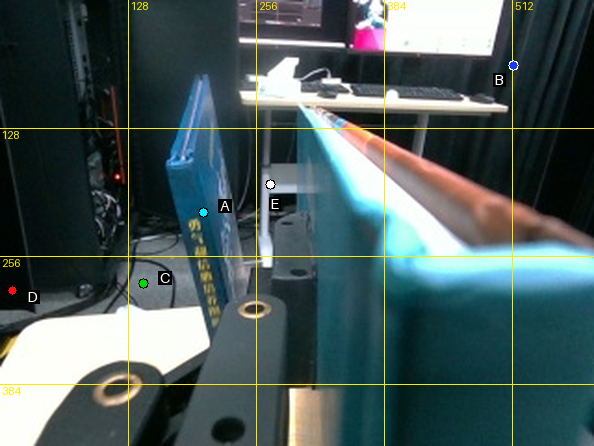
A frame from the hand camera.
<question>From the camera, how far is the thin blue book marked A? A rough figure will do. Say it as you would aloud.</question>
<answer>Twelve centimetres.</answer>
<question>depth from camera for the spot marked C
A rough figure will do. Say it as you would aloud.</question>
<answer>One hundred sixty-four centimetres.</answer>
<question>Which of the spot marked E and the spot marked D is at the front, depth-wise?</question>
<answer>The spot marked D.</answer>
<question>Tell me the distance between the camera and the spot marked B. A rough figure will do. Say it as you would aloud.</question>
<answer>Two hundred fifteen centimetres.</answer>
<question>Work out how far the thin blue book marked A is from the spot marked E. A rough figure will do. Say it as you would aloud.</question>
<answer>One hundred seventy-nine centimetres.</answer>
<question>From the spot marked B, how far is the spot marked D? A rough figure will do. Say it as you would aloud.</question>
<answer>Two hundred forty-six centimetres.</answer>
